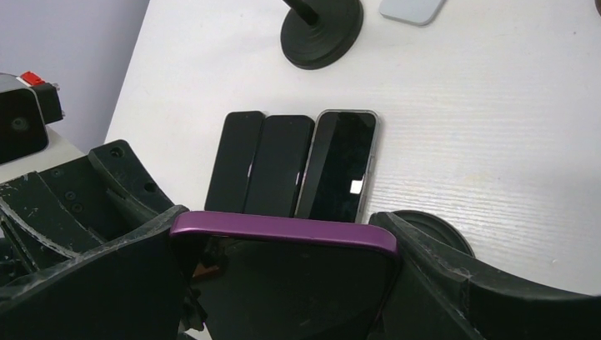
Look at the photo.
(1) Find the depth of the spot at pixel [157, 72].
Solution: Approximately 64.0 cm
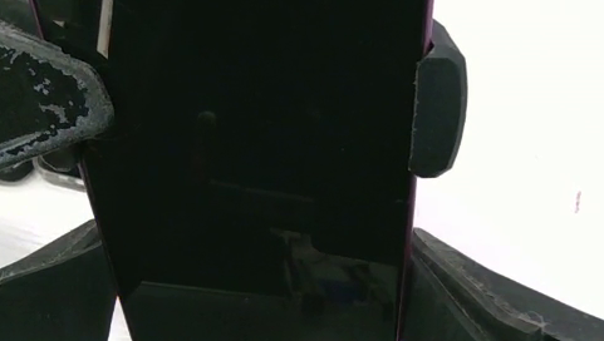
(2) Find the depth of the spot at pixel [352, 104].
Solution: Approximately 10.1 cm
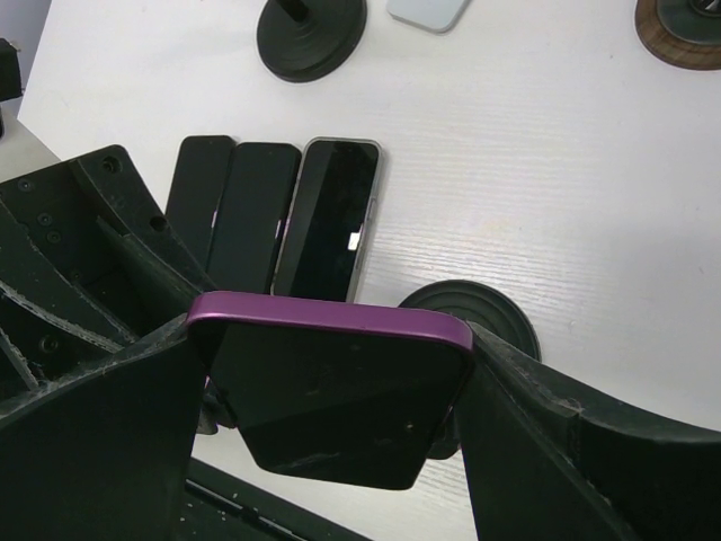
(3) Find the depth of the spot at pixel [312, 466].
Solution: Approximately 16.4 cm
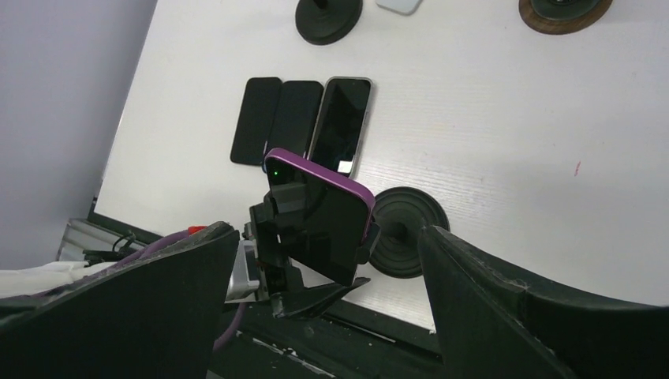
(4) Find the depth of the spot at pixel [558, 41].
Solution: Approximately 39.3 cm
